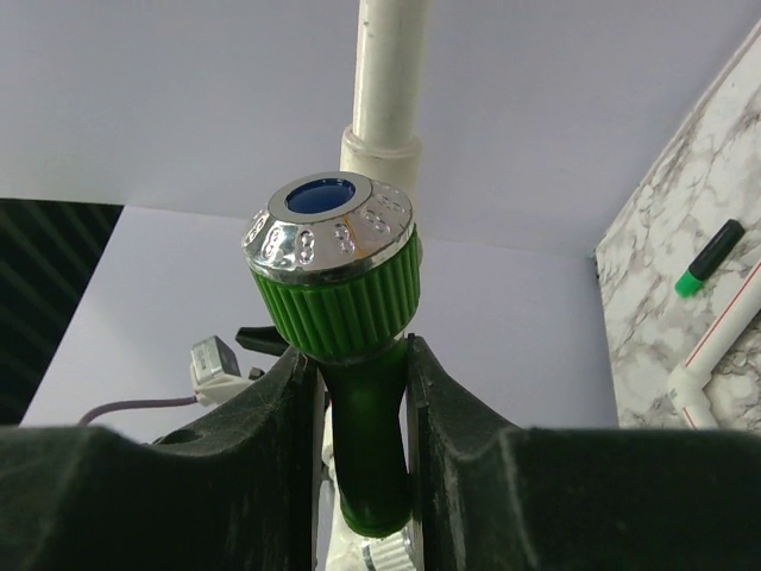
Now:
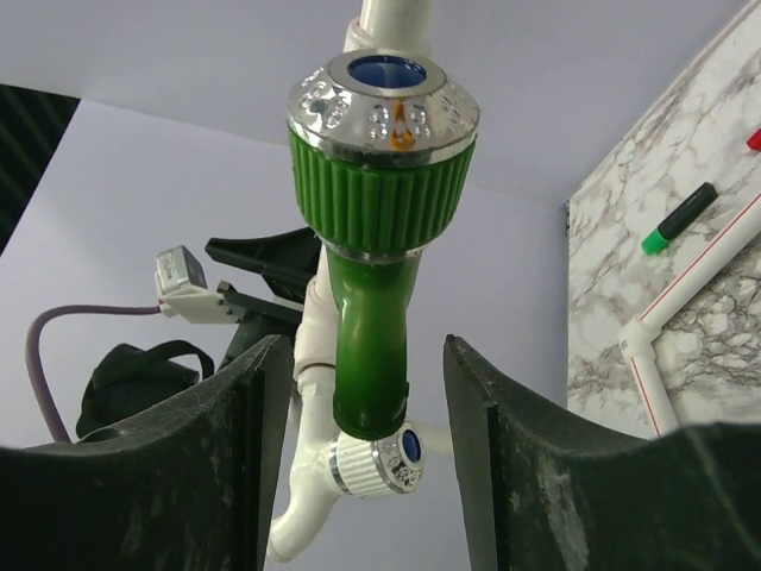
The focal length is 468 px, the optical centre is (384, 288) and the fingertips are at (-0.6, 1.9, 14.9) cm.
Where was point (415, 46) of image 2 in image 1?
[406, 143]
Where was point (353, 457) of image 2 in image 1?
[386, 547]
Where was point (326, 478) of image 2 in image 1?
[360, 569]
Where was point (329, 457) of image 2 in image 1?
[363, 547]
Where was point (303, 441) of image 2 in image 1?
[337, 529]
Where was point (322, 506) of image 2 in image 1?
out of view
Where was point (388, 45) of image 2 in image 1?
[379, 147]
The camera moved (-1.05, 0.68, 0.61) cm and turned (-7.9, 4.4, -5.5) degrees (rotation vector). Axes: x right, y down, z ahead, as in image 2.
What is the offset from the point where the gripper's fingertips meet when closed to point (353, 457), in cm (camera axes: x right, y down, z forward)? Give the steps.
Same point in image 1: (386, 547)
Lens distortion: small
Corrected for the turn = (386, 547) rotated by (7.9, -4.4, 5.5) degrees = (331, 467)
Parallax in x = 331 - 353 = -22 px
Pixels from centre = 331 - 384 = -53 px
Depth = (focal length * move right - pixels from centre * move ahead) / parallax = (468 * (-1.05) - (-53) * 0.61) / (-22) = (-491.4 - (-32.33)) / (-22) = -459.07 / (-22) = 20.9 cm
Right of the camera = (x - centre x) * depth / focal length = (353 - 384) * 20.9 / 468 = -1.4 cm
Down from the camera = (y - centre y) * depth / focal length = (457 - 288) * 20.9 / 468 = 7.5 cm
From the fingertips = (right, down, depth) - fingertips = (-1.4, 7.5, 20.9) - (-0.6, 1.9, 14.9) = (-0.8, 5.6, 6.0) cm
If I closed now, would that point be between the fingertips? no
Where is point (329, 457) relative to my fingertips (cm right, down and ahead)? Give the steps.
Same point in image 1: (363, 547)
Lens distortion: small
Corrected for the turn = (363, 547) rotated by (7.9, -4.4, 5.5) degrees = (309, 465)
Parallax in x = 309 - 329 = -20 px
Pixels from centre = 309 - 384 = -75 px
Depth = (focal length * move right - pixels from centre * move ahead) / parallax = (468 * (-1.05) - (-75) * 0.61) / (-20) = (-491.4 - (-45.75)) / (-20) = -445.65 / (-20) = 22.3 cm
Right of the camera = (x - centre x) * depth / focal length = (329 - 384) * 22.3 / 468 = -2.6 cm
Down from the camera = (y - centre y) * depth / focal length = (457 - 288) * 22.3 / 468 = 8.1 cm
From the fingertips = (right, down, depth) - fingertips = (-2.6, 8.1, 22.3) - (-0.6, 1.9, 14.9) = (-2.0, 6.2, 7.4) cm
If I closed now, would that point be between the fingertips? no
